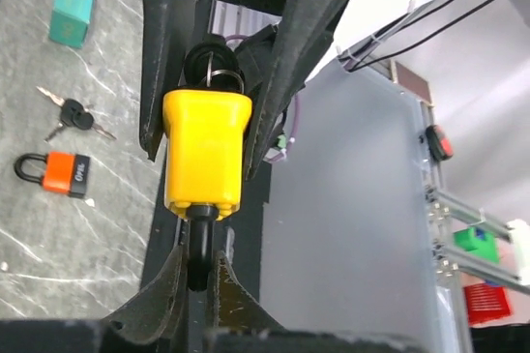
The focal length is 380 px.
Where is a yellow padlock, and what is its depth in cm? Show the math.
Pixel: (206, 122)
Edge pixels: (202, 204), (208, 90)
Size in pixels = sqrt((208 - 202)^2 + (204 - 90)^2) = 114 px
Actual size: about 3.5 cm
Depth = focal length * actual size / size in pixels = 380 * 3.5 / 114 = 11.7 cm
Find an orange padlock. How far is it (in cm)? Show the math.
Pixel: (67, 173)
Edge pixels: (13, 166), (87, 177)
Size in pixels = sqrt((87 - 13)^2 + (177 - 166)^2) = 75 px
Actual size: about 7.3 cm
Depth = focal length * actual size / size in pixels = 380 * 7.3 / 75 = 37.0 cm
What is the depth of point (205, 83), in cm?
12.8
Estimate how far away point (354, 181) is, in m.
0.653
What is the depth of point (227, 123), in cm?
11.4
